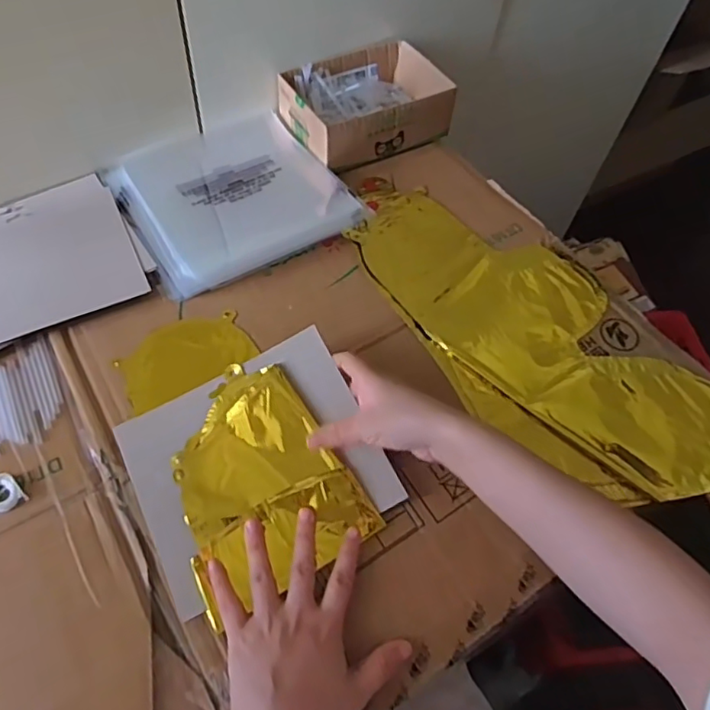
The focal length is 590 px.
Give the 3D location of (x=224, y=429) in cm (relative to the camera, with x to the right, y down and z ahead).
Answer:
(-11.0, 6.1, 49.8)

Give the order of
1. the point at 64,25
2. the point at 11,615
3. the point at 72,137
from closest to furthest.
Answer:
the point at 11,615
the point at 64,25
the point at 72,137

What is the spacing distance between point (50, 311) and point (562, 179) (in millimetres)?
1280

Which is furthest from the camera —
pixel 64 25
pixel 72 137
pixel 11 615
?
pixel 72 137

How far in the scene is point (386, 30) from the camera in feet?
2.47

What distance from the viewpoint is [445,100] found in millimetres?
692

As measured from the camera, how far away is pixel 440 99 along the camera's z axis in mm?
688

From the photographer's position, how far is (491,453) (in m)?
0.44

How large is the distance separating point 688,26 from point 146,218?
1.70 metres

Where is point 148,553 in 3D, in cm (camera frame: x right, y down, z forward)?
(-16.0, 15.1, 46.4)

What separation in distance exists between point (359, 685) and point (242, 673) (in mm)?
81

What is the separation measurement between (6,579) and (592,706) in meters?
0.80

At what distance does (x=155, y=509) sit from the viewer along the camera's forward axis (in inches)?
18.66

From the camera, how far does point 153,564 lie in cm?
46.2

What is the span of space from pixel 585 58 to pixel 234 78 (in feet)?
3.00

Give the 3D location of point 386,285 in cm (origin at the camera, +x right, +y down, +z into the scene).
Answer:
(3.3, -7.3, 60.9)

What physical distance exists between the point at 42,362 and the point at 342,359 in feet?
0.92

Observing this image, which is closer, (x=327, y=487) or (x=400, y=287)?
(x=327, y=487)

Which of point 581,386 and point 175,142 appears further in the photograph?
point 175,142

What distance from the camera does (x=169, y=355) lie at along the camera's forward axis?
1.803 ft

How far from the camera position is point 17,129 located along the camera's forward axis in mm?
591

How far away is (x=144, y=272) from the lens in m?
0.58

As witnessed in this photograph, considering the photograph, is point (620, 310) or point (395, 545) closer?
point (395, 545)
